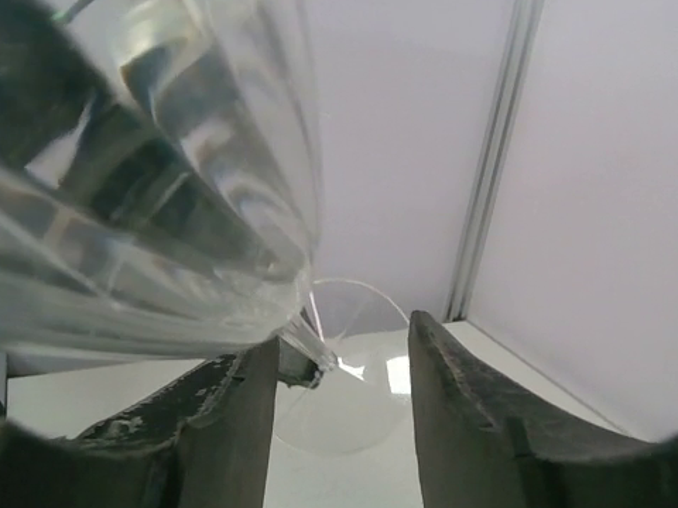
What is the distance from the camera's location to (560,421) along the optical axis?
0.254ft

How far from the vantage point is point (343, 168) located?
832 mm

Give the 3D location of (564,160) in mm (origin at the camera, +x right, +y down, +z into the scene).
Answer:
(340, -142, 823)

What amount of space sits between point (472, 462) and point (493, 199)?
92.7 centimetres

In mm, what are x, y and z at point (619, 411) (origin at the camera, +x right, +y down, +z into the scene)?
(395, 222, 762)

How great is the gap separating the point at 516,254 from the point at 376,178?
0.272 meters

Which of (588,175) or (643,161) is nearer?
(643,161)

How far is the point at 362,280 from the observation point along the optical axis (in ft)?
3.039

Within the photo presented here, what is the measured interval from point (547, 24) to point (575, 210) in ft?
0.954

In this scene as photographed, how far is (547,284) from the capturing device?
2.835 ft

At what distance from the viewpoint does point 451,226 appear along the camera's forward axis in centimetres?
97.4

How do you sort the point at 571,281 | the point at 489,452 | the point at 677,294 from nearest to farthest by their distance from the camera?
1. the point at 489,452
2. the point at 677,294
3. the point at 571,281

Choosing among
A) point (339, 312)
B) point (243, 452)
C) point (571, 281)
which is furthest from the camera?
point (339, 312)

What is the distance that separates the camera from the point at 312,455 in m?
0.602

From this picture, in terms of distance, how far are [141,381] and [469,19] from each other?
0.697 meters

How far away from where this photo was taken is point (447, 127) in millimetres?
890

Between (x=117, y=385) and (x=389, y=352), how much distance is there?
386 mm

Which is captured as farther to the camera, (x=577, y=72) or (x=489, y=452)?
(x=577, y=72)

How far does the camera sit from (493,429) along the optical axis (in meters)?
0.074

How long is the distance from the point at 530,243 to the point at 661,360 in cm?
26.6

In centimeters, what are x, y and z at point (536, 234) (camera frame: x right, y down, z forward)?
(31.7, -3.0, 88.0)

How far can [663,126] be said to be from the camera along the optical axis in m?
0.689

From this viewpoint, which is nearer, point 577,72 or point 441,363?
point 441,363
